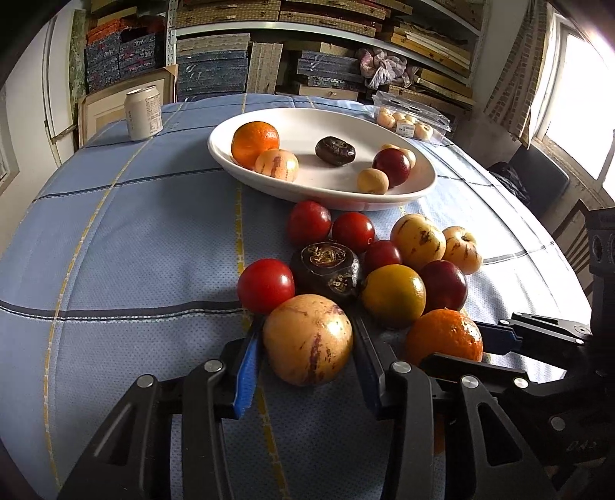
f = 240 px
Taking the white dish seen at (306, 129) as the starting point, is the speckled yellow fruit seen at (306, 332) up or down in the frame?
Down.
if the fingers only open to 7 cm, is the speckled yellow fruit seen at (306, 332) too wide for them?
No.
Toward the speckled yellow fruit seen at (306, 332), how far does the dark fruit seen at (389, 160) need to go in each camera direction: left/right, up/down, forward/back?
Left 8.2 cm, then down 13.0 cm, then back 11.7 cm.
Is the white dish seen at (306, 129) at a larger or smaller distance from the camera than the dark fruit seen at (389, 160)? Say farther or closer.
Farther.
